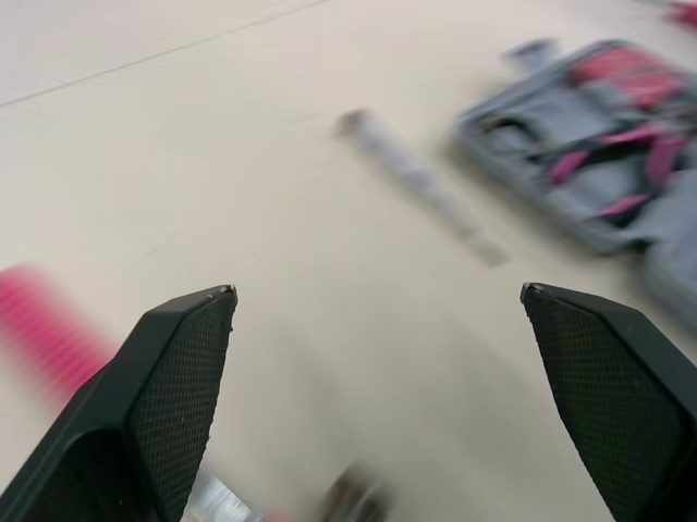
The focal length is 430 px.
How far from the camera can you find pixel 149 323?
0.073 m

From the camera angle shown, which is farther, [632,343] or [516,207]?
[516,207]

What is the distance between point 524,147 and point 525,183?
1.32 inches

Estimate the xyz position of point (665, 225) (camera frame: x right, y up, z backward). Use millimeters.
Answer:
(170, 19, -223)

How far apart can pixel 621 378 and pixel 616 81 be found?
0.321 m

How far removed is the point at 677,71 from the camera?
0.313m

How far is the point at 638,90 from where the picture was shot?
30.1cm

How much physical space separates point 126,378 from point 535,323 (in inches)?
3.31

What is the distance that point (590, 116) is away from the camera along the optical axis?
0.915ft

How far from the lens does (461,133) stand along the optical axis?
0.258 m

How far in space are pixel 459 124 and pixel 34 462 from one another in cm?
25.8

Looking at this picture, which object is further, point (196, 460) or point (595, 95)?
point (595, 95)

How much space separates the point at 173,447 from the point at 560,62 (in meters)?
0.357

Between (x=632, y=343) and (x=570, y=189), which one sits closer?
(x=632, y=343)

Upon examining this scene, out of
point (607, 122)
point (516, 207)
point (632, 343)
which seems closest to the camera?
point (632, 343)

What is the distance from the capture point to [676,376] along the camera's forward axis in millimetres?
60

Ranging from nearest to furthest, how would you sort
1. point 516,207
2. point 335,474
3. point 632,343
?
1. point 632,343
2. point 335,474
3. point 516,207

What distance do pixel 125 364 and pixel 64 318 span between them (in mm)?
139

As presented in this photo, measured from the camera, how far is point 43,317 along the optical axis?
17.5 cm

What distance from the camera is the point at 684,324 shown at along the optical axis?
0.630 feet

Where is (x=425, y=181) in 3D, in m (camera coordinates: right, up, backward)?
(0.045, 0.046, -0.242)

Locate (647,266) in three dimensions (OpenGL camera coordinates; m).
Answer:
(0.150, -0.003, -0.209)

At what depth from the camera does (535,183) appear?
234 mm
